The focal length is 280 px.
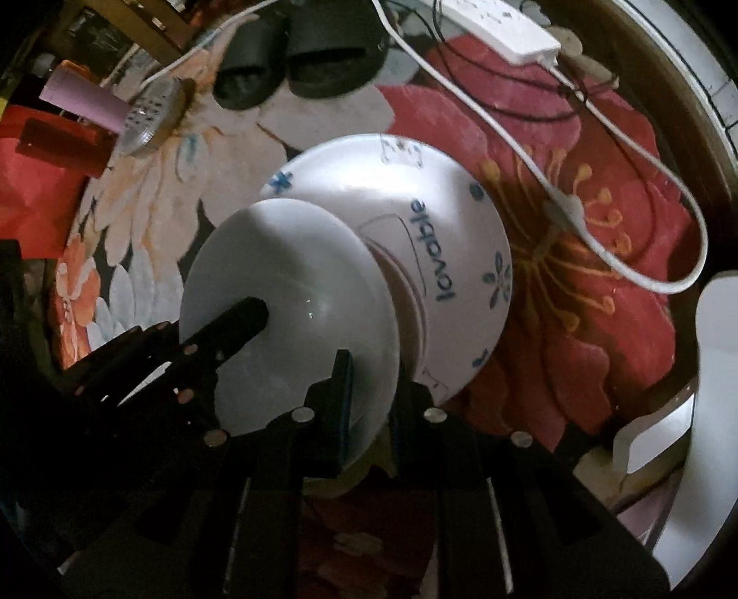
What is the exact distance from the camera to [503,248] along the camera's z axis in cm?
14.7

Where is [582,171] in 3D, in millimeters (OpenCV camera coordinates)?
(208, -116, 190)

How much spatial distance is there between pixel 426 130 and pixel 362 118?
0.062 metres

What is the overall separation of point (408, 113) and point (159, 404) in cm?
27.8

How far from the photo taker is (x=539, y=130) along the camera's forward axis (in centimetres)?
19.8

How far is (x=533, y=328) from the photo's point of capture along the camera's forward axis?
0.198 metres

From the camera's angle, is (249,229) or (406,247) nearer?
(249,229)

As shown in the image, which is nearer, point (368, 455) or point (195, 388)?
point (195, 388)

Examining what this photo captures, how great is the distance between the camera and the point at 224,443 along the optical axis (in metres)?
0.063

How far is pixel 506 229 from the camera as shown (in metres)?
0.206

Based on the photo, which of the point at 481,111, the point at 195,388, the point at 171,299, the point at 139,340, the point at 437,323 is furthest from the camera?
the point at 171,299

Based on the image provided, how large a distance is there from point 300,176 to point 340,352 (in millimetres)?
132

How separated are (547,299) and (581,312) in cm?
3.8

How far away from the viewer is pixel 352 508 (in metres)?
0.222

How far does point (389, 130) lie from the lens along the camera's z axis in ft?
0.740

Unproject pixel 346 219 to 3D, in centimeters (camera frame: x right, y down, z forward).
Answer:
(-1.2, -5.3, 19.8)

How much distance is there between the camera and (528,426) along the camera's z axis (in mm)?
195
